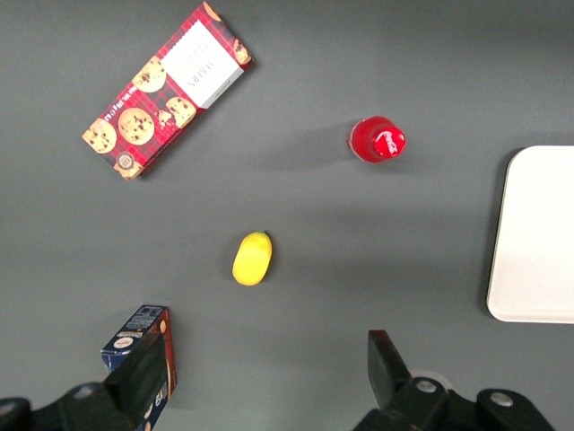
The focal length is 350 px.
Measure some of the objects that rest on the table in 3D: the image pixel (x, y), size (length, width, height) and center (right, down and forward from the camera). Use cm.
- red bottle: [374, 139]; [4.0, 4.0, 18.2]; [8.7, -8.8, 39.8] cm
- yellow mango: [252, 259]; [7.5, 4.7, 4.7]; [-4.8, 5.9, 51.0] cm

